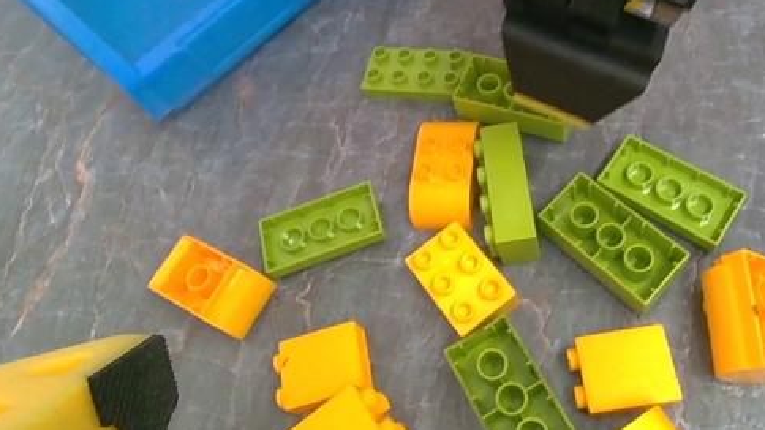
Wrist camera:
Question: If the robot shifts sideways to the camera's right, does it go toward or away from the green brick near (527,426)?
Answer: toward

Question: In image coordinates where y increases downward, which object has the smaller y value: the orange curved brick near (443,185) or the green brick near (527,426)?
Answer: the orange curved brick

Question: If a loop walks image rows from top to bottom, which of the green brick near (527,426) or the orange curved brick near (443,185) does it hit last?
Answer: the green brick

